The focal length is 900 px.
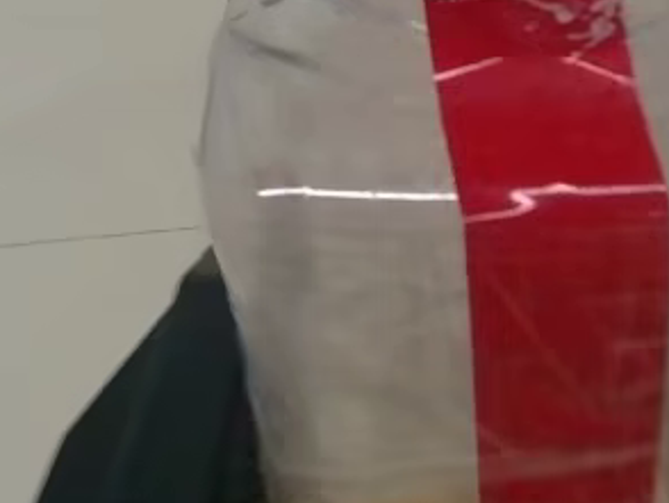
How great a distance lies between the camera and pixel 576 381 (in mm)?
59

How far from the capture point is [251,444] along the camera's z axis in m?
0.07

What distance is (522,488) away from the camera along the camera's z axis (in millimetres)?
62

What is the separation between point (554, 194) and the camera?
58 mm

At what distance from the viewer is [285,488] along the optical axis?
6.9 centimetres

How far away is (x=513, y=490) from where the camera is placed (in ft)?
0.20

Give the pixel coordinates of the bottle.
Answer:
(347, 190)
